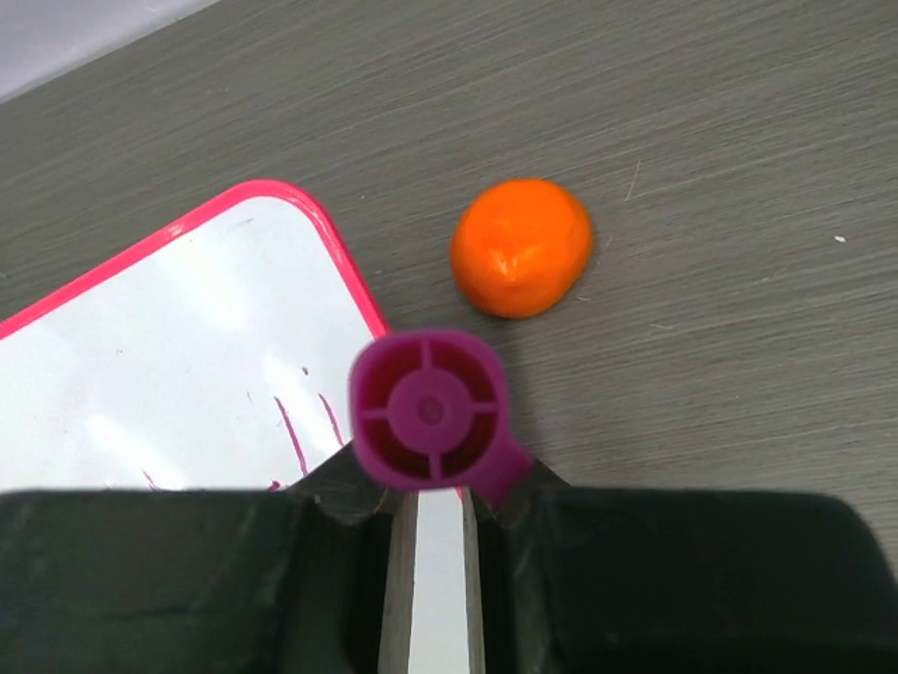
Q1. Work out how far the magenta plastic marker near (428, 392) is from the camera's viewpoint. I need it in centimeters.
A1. 6.6 centimeters or so.

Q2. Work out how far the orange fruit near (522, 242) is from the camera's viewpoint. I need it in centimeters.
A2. 29.2 centimeters or so.

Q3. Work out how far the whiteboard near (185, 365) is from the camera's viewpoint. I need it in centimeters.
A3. 21.5 centimeters or so.

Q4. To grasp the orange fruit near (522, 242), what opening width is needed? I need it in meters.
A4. Best guess: 0.080 meters.

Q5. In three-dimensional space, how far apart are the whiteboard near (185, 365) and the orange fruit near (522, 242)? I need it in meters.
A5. Best guess: 0.173 meters.

